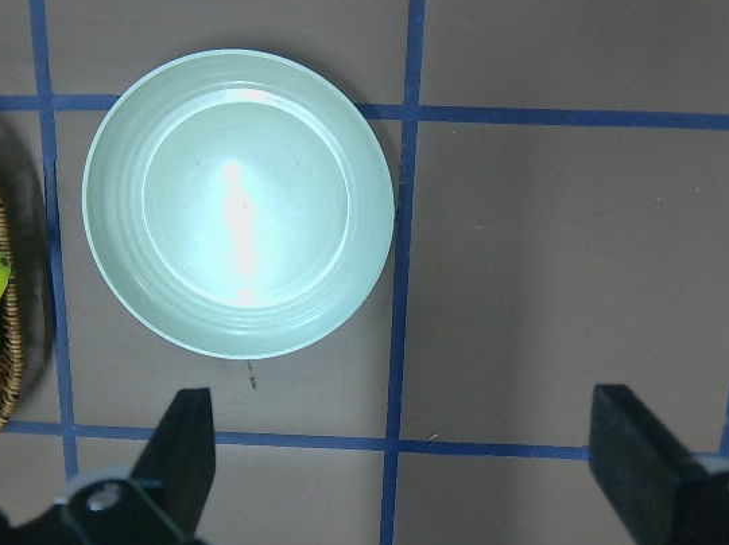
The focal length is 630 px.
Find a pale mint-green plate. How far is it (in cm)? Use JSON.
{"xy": [239, 191], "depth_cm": 41.4}
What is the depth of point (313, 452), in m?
0.46
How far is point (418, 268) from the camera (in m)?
0.43
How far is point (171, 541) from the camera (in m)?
0.08
